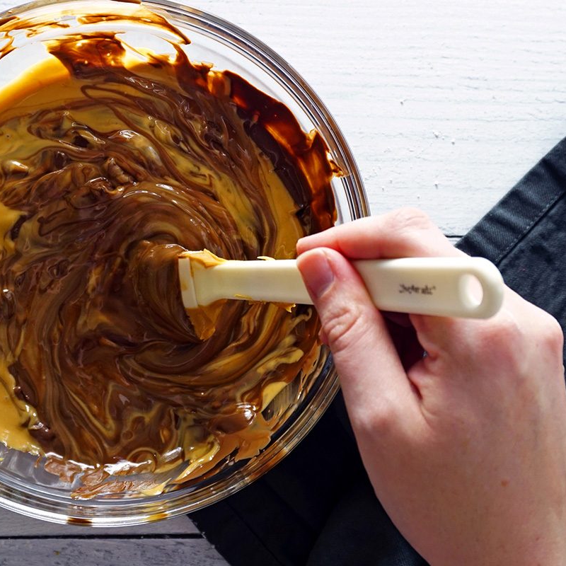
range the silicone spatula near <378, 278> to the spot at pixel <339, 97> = 199 millimeters
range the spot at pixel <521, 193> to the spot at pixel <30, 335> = 284 millimeters
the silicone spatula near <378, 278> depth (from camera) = 383 millimeters
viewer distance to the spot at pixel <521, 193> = 540 millimeters
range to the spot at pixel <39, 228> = 528 millimeters
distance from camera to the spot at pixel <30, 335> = 529 millimeters
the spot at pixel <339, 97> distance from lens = 553 millimeters
